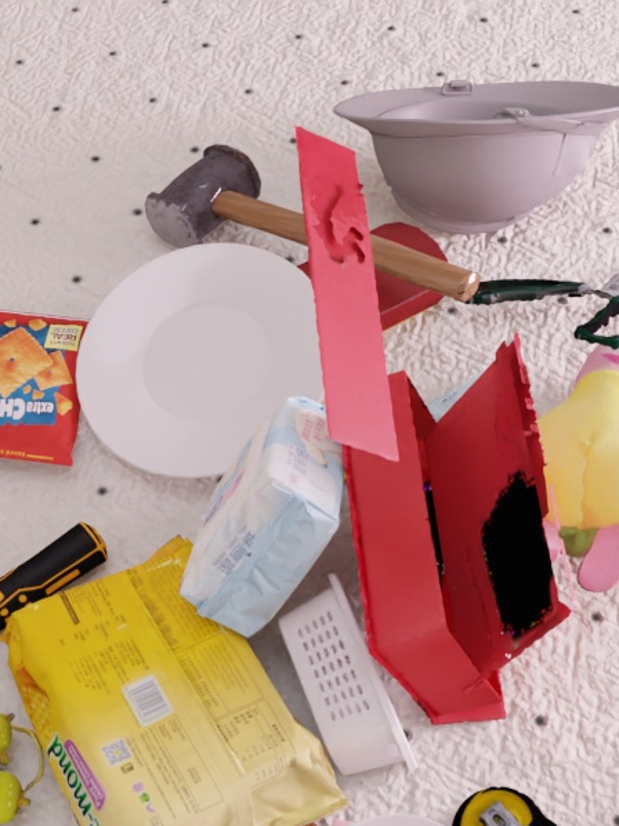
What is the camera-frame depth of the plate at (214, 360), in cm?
100.1
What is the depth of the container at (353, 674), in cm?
85.4
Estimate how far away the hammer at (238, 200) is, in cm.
103.9
